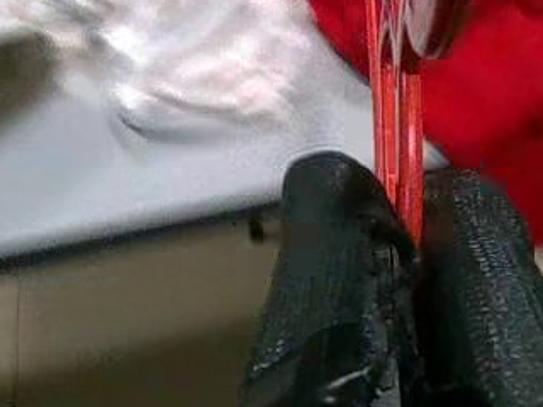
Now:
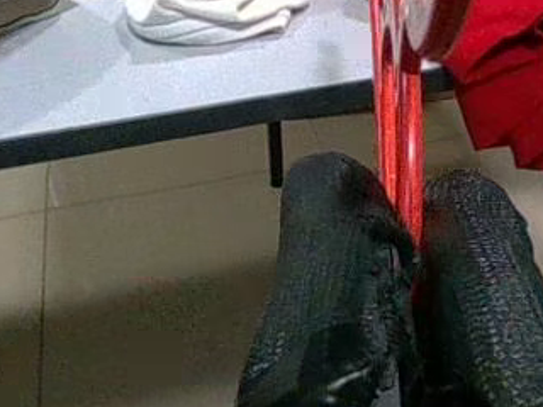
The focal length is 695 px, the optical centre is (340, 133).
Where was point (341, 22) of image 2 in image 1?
[342, 110]
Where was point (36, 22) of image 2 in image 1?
[24, 113]
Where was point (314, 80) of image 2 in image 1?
hidden
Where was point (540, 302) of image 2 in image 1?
on the gripper
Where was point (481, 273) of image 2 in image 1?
on the gripper
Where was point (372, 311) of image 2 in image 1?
on the gripper
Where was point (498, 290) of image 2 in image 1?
on the gripper
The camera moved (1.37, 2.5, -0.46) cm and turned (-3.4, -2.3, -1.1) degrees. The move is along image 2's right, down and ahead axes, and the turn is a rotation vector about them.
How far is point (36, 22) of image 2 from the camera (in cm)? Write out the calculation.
Match in image 1: (24, 113)
Lens distortion: small
Corrected for the turn = (24, 113) rotated by (3.4, 2.3, 1.1) degrees = (57, 67)
Shift in y = 67 - 22 = 45 px
Pixels from centre = 67 - 133 = -66 px
Depth = (focal length * move down - pixels from centre * move ahead) / shift = (695 * 2.5 - (-66) * (-0.46)) / 45 = (1737.5 - 30.36) / 45 = 1707.14 / 45 = 37.9 cm
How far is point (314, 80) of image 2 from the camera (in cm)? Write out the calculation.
Match in image 1: hidden, so can't triangulate
Depth by eye ≈ 33.8 cm
